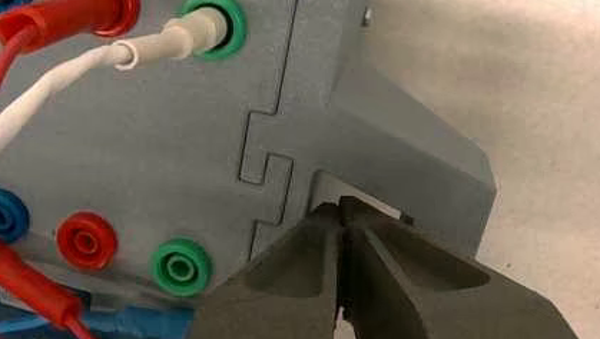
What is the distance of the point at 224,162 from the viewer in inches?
5.26

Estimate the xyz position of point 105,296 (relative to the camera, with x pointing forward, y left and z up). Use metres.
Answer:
(0.153, 0.048, -0.031)

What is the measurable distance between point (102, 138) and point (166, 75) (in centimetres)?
2.2

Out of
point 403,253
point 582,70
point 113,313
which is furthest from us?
point 582,70

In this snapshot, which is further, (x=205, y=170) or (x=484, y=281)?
(x=205, y=170)

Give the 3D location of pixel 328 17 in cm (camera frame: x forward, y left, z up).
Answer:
(11.8, -0.6, 3.0)

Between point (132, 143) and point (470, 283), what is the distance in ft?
0.260

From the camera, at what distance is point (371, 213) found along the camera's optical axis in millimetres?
128

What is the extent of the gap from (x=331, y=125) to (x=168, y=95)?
1.39 inches

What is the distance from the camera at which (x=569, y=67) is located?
193mm

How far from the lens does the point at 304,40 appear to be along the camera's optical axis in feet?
0.394

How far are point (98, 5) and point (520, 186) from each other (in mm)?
156

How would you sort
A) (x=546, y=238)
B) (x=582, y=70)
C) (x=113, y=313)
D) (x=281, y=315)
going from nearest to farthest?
(x=281, y=315) → (x=113, y=313) → (x=582, y=70) → (x=546, y=238)

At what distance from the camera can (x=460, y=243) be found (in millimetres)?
131

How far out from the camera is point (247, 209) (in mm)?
137

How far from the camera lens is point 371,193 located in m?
0.131

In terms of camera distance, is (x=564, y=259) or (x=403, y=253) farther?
(x=564, y=259)

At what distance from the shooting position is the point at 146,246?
146 mm

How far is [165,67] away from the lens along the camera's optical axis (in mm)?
127

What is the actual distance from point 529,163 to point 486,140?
17mm

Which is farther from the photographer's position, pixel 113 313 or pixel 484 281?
pixel 113 313

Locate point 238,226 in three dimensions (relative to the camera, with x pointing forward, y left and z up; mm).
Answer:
(139, 14, -13)

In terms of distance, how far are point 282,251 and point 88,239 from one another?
0.211ft
